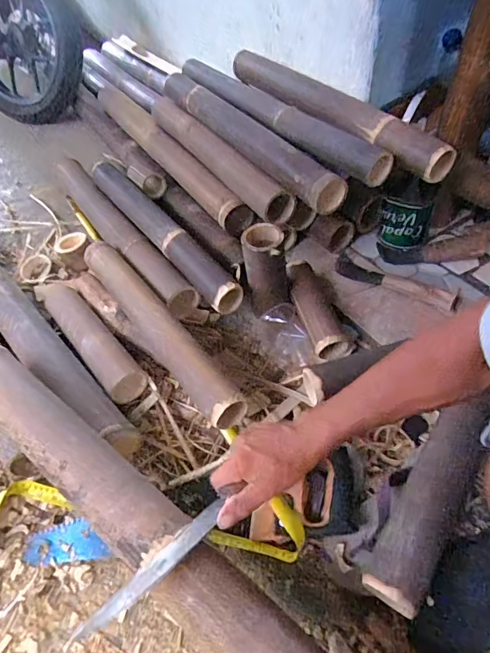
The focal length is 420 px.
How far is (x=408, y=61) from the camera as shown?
29.88 inches

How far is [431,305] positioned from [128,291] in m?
0.536

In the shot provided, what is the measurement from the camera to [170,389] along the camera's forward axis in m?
0.732

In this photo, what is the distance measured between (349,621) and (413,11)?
2.868ft

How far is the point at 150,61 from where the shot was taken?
133.8 cm

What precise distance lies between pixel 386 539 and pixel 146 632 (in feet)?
1.052

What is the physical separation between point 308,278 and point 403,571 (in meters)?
0.483

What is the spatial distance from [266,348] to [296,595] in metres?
0.387

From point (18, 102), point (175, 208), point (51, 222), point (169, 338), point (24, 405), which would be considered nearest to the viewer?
point (24, 405)

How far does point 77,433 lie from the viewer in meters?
0.552

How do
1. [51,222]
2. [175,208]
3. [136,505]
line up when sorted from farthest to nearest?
[51,222] > [175,208] > [136,505]

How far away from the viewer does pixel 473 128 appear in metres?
0.755

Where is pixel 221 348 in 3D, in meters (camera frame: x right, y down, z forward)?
(-0.044, 0.040, 0.767)

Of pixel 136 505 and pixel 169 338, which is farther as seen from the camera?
pixel 169 338

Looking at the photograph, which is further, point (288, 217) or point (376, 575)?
point (288, 217)

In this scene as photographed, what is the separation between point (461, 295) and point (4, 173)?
125.3cm

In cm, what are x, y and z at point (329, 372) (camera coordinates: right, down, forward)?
(12.5, 6.8, 61.6)

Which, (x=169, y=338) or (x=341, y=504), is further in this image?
(x=169, y=338)

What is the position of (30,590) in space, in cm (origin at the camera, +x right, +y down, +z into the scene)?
(-28.4, 35.0, 56.3)

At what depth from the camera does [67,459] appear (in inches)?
20.20

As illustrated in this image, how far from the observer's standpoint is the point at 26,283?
0.875 meters

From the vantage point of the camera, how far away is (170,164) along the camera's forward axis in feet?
3.216

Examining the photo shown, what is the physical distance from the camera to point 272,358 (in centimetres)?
76.0
